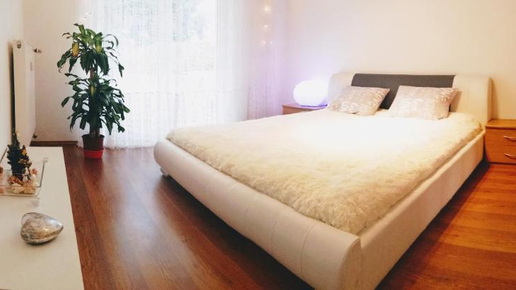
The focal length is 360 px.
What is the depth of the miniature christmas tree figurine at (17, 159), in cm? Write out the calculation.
Opposite edges: (12, 134), (27, 177)
Actual size ≈ 20.7 cm
Size in the image = √((27 − 12)² + (177 − 134)²) = 46 px
Depth = focal length × actual size ÷ size in the image = 360 × 20.7 ÷ 46 = 162.0 cm
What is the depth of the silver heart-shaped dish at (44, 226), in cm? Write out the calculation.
Opposite edges: (20, 228), (63, 228)
Actual size ≈ 13.5 cm
Size in the image = 63 − 20 = 43 px
Depth = focal length × actual size ÷ size in the image = 360 × 13.5 ÷ 43 = 113.0 cm
